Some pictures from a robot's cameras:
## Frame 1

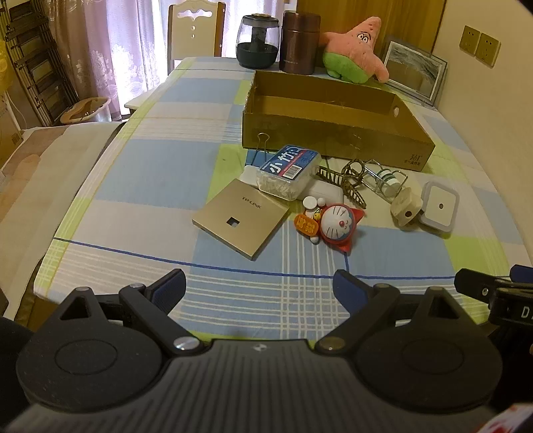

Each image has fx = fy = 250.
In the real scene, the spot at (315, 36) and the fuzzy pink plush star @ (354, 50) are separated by 0.121 m, point to point.
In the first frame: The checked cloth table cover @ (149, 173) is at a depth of 0.347 m.
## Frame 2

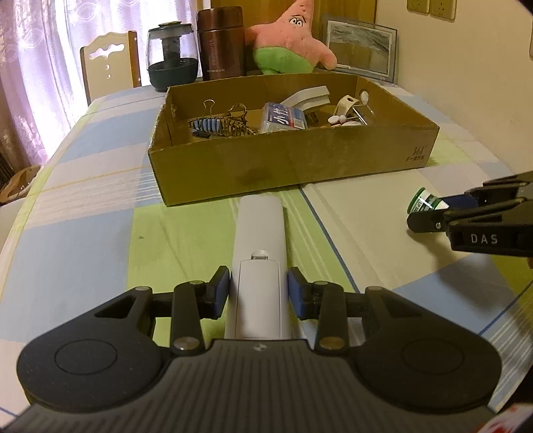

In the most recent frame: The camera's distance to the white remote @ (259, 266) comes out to 0.154 m.
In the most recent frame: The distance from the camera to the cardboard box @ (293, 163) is 0.237 m.
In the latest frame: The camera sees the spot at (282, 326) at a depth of 0.126 m.
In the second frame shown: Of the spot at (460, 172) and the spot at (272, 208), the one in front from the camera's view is the spot at (272, 208).
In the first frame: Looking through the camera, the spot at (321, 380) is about 0.046 m away.
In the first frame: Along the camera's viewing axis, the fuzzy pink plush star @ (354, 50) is 0.557 m out.
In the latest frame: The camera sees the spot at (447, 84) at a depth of 0.415 m.
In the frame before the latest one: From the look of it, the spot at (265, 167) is 0.312 m from the camera.
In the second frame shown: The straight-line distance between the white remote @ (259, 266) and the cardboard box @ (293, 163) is 0.120 m.
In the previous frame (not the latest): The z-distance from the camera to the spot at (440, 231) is 0.311 m.
